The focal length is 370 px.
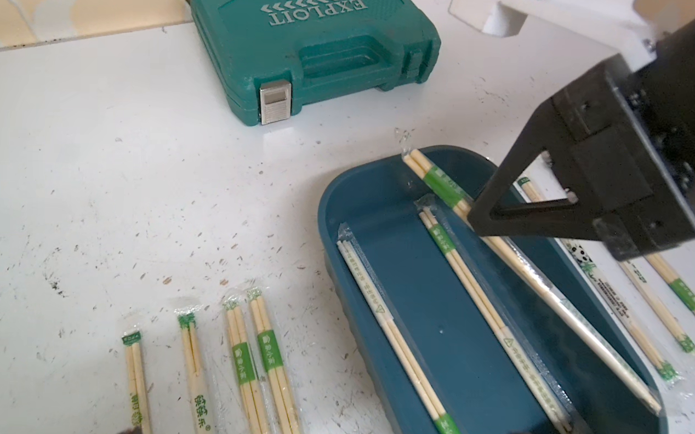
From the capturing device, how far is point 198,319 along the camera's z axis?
27.4 cm

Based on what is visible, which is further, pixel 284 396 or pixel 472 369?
pixel 472 369

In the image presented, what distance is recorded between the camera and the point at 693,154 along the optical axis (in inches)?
5.62

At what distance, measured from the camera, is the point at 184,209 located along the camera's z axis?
12.76 inches

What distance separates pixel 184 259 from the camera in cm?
29.9

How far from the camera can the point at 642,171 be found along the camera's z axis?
0.136 metres

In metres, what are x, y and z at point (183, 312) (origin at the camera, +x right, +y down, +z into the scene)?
(-0.128, 0.070, 0.274)

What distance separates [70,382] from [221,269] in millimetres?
126

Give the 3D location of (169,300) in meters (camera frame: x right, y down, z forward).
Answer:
(-0.142, 0.063, 0.278)

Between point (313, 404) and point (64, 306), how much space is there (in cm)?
20.2

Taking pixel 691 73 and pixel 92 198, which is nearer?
pixel 691 73

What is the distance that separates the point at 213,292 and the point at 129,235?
9.0 centimetres

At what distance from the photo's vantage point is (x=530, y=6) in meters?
0.172

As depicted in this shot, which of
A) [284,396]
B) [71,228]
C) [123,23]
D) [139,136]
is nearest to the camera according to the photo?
[284,396]

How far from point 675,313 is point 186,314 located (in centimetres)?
42.4

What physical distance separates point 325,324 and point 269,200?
0.123m

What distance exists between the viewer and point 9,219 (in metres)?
0.294

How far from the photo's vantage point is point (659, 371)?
0.308 metres

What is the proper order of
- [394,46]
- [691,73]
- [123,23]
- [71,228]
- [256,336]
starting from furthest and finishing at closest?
[123,23] > [394,46] > [71,228] > [256,336] > [691,73]

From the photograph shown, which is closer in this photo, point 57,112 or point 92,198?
point 92,198

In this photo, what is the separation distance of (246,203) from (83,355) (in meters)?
0.168

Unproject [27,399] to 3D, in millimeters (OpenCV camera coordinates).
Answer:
(-218, 116, 228)

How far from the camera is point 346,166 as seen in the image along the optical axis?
378 mm
